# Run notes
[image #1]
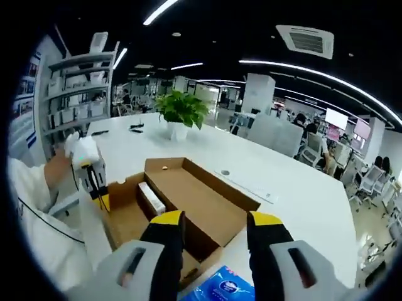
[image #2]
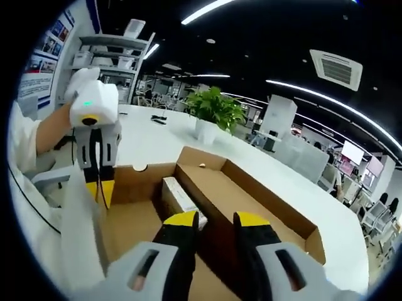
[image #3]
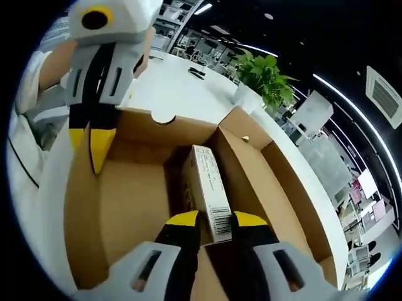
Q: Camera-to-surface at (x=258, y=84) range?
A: 52.8 cm
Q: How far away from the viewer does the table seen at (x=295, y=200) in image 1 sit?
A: 44.4 cm
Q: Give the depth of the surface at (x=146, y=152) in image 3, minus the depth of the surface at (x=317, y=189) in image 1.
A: -36.2 cm
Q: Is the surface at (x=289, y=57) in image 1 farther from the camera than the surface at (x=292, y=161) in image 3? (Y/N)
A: Y
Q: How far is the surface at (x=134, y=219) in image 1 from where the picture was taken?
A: 27.9 cm
